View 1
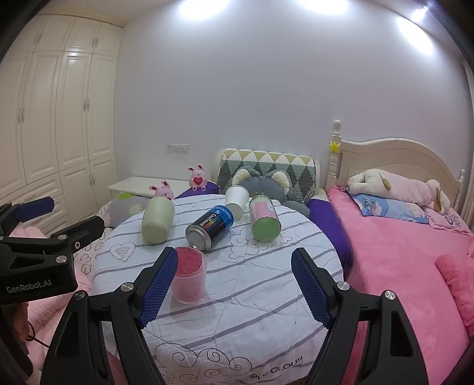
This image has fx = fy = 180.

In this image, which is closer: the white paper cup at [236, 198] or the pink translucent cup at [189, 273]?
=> The pink translucent cup.
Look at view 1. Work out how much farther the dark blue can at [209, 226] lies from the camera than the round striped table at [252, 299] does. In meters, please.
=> ~0.107 m.
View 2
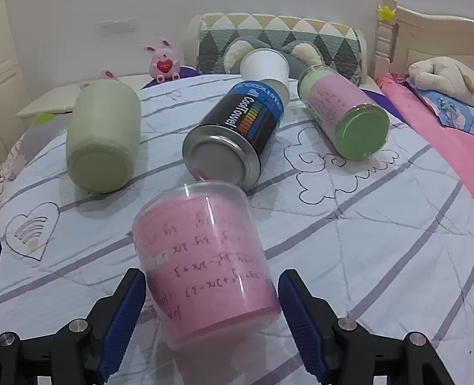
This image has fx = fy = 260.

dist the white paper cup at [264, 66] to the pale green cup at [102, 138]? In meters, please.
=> ~0.232 m.
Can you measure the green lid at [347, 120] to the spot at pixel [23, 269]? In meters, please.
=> ~0.304 m.
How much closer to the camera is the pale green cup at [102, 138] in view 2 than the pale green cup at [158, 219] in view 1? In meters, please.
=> 0.188 m.
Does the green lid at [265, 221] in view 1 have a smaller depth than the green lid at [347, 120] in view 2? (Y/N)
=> N.
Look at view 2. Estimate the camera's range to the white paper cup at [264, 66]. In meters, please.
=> ~0.319 m.
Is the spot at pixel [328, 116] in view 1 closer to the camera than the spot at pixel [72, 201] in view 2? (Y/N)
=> N.
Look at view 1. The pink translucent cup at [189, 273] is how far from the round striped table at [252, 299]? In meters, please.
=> ~0.105 m.
